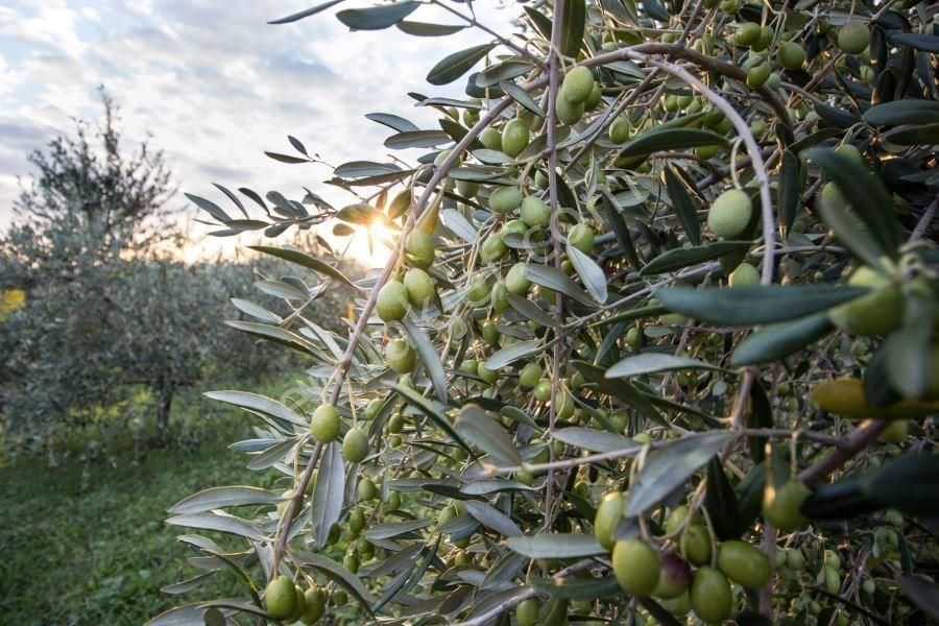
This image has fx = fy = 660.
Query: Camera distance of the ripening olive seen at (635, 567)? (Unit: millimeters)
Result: 254 millimeters
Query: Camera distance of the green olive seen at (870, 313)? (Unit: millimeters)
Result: 195 millimeters
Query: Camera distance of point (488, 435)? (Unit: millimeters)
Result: 302 millimeters
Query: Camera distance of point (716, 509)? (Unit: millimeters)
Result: 285 millimeters
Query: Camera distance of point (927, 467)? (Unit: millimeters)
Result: 230 millimeters
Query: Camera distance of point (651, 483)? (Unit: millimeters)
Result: 261 millimeters
